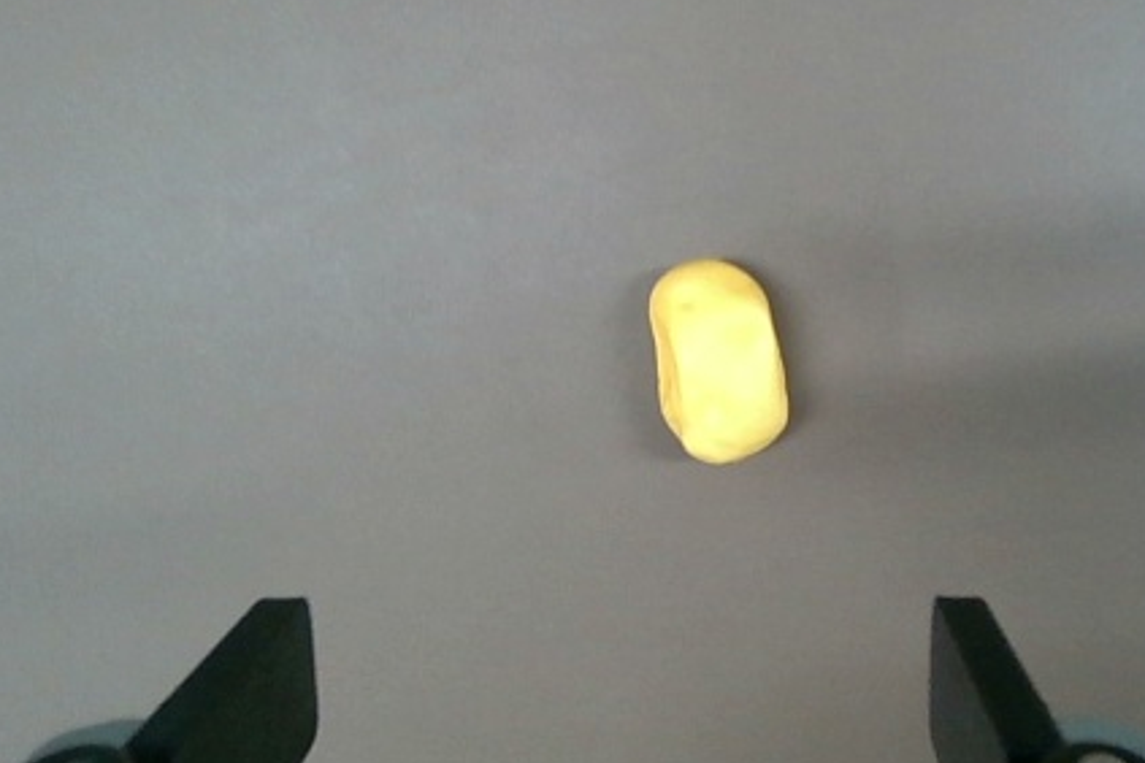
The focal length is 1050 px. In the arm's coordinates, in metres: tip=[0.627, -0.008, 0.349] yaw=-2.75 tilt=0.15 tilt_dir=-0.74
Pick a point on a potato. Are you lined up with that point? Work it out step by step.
Potato: pixel (715, 361)
Where the gripper would land: (710, 449)
Gap right in the picture ≈ 0.004 m
Gap up in the picture ≈ 0.037 m
Picture right, in the arm's axes = (cos(yaw), sin(yaw)) = (cos(-2.75), sin(-2.75)) = (-0.924, -0.382)
Picture up, in the arm's axes = (-sin(yaw), cos(yaw)) = (0.382, -0.924)
Move = gap right × picture right + gap up × picture up = 0.004 × (-0.924, -0.382) + 0.037 × (0.382, -0.924) = (0.010, -0.036) m
New position = tip + move = (0.627, -0.008) + (0.010, -0.036) = (0.637, -0.044) m
Length of the move = √(0.010² + (-0.036)²) = 0.037 m
Lined up (within 0.02 m)? 0.037 ≥ 0.02, so no
